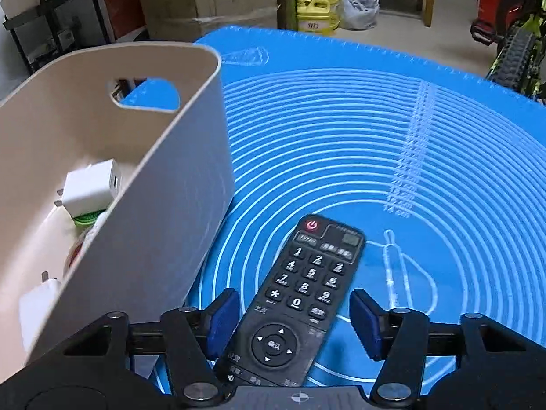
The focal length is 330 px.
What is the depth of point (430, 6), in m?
1.446
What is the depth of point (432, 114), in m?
0.325
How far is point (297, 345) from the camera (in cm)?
17.6
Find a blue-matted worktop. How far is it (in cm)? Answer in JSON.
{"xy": [455, 176], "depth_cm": 27.3}
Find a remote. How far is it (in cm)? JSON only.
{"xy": [301, 299], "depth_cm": 19.3}
